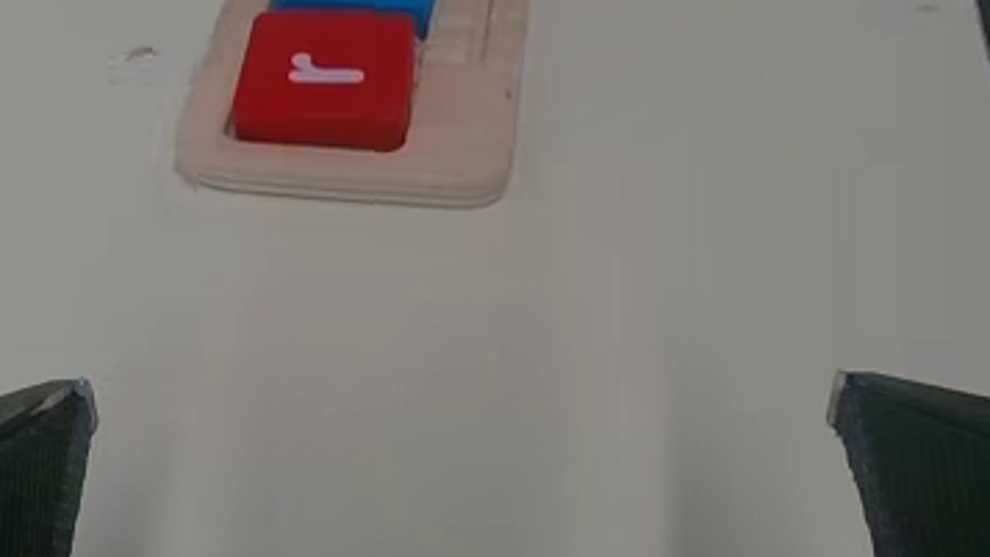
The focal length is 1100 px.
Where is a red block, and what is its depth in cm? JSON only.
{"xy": [328, 78], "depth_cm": 20.8}
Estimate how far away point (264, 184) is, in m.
0.205
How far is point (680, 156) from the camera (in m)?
0.211
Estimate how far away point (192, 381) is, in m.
0.183
